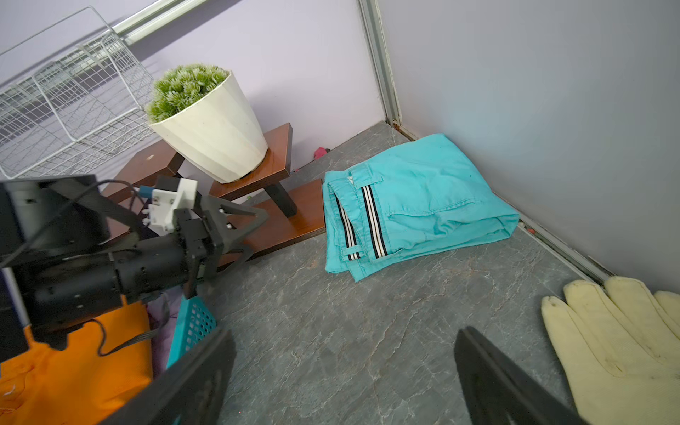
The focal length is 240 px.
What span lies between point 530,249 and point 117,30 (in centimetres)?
78.4

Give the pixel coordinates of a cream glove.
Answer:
(625, 342)

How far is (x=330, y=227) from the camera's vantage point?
1.495ft

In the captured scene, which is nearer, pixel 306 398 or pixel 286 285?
pixel 306 398

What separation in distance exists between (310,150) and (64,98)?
20.78 inches

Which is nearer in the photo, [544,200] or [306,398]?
[306,398]

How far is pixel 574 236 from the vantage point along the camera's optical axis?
0.35 meters

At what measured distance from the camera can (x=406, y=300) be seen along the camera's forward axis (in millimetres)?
344

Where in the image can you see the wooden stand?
[279,225]

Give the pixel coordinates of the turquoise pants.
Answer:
(423,198)

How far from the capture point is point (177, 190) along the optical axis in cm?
27.6

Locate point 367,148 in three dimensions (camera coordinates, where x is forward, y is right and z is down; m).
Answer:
(0.619, 0.075, -0.148)

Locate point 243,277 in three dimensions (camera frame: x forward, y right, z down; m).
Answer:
(0.481, -0.193, 0.128)

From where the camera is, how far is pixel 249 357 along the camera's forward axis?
370mm

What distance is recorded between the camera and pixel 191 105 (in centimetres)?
31.0

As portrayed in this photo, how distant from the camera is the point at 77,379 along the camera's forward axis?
303 millimetres

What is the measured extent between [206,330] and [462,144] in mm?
570

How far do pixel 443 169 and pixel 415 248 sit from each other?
159 mm

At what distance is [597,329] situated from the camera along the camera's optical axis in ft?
0.82
